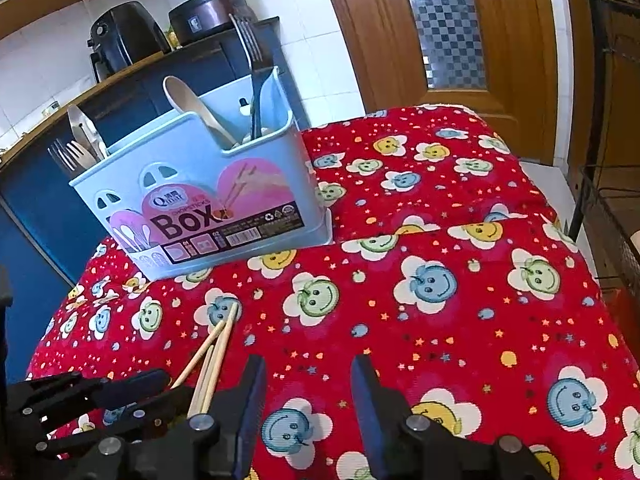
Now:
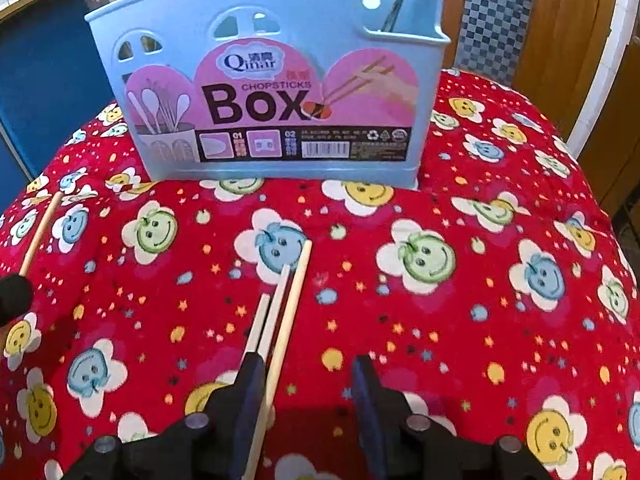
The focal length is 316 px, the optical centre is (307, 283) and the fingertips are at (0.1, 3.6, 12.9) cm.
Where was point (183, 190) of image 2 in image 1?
[165, 286]
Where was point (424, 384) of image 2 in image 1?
[310, 391]
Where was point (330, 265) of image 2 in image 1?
[253, 318]
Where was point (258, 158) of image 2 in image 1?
[205, 254]
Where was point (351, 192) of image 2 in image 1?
[266, 262]
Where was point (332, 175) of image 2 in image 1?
[256, 253]
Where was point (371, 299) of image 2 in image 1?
[278, 337]
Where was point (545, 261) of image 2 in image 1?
[432, 269]
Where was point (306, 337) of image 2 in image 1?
[236, 370]
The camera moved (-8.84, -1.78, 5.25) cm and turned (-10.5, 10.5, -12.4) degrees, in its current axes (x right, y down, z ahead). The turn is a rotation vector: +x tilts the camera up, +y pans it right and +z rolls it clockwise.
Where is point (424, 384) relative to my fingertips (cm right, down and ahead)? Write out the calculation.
Match in image 1: (310, 391)
Lens distortion: noticeable, but triangulation still works here
Without the rotation = (310, 391) rotated by (10.5, -10.5, 12.4) degrees = (236, 323)
Parallax in x = 236 - 424 = -188 px
Pixels from centre = 236 - 307 = -71 px
Depth = (focal length * move right - pixels from centre * move ahead) / parallax = (316 * (-8.84) - (-71) * 5.25) / (-188) = (-2793.44 - (-372.75)) / (-188) = -2420.69 / (-188) = 12.9 cm
Right of the camera ≈ 5.2 cm
Down from the camera ≈ 4.5 cm
From the fingertips = (right, down, depth) - fingertips = (5.2, 4.5, 12.9) - (0.1, 3.6, 12.9) = (5.1, 0.9, 0.0) cm
Would closing now pinch that exact spot? no
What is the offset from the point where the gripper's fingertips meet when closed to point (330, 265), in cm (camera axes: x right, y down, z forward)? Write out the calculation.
Match in image 1: (253, 318)
Lens distortion: small
Without the rotation = (253, 318) rotated by (10.5, -10.5, 12.4) degrees = (191, 241)
Parallax in x = 191 - 330 = -139 px
Pixels from centre = 191 - 307 = -116 px
Depth = (focal length * move right - pixels from centre * move ahead) / parallax = (316 * (-8.84) - (-116) * 5.25) / (-139) = (-2793.44 - (-609)) / (-139) = -2184.44 / (-139) = 15.7 cm
Right of the camera = (x - centre x) * depth / focal length = (330 - 307) * 15.7 / 316 = 1.1 cm
Down from the camera = (y - centre y) * depth / focal length = (265 - 283) * 15.7 / 316 = -0.9 cm
From the fingertips = (right, down, depth) - fingertips = (1.1, -0.9, 15.7) - (0.1, 3.6, 12.9) = (1.0, -4.5, 2.8) cm
Would closing now pinch that exact spot? no
